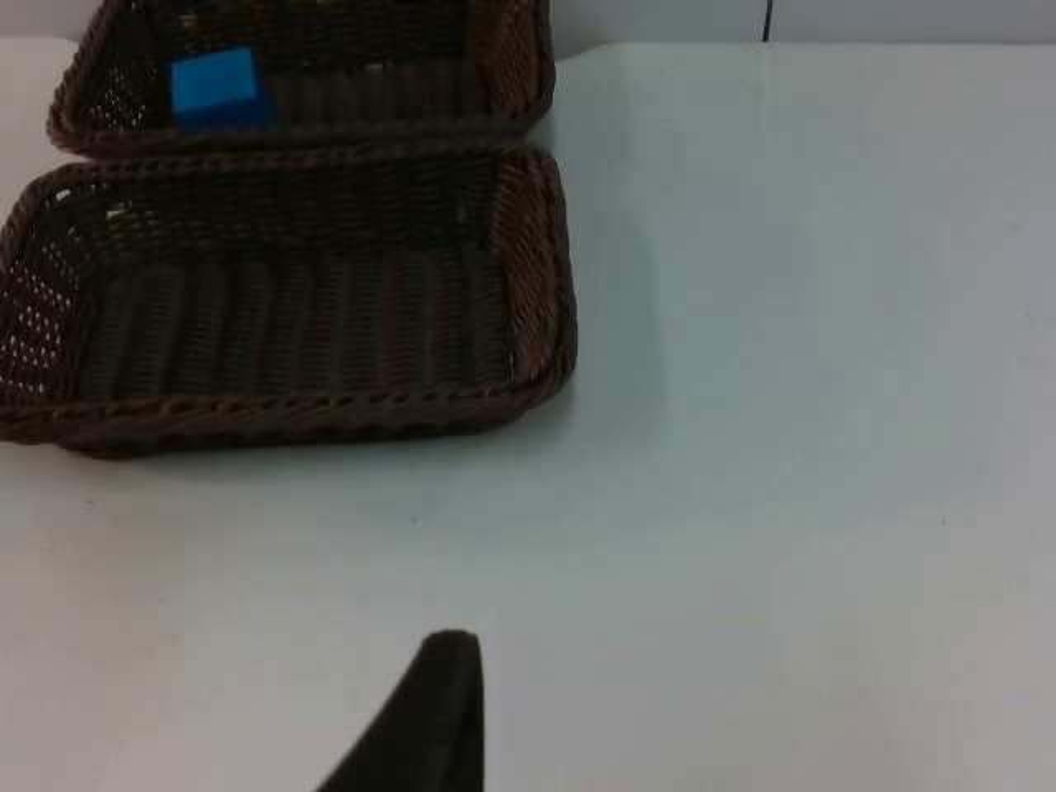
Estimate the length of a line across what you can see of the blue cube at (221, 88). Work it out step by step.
True span ≈ 5.7 cm
Edge pixels: (170, 91), (268, 87)
Span in the image = √((268 - 170)² + (91 - 87)²) = 98 px
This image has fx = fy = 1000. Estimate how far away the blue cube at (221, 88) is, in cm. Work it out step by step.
Distance from the camera = focal length · true span / span in the image = 1000 · 5.7 / 98 = 58.2 cm
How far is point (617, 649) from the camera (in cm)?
42.7
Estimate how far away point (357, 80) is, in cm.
69.5
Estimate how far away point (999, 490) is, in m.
0.469
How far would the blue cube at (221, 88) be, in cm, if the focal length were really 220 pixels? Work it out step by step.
Distance from the camera = focal length · true span / span in the image = 220 · 5.7 / 98 = 12.8 cm
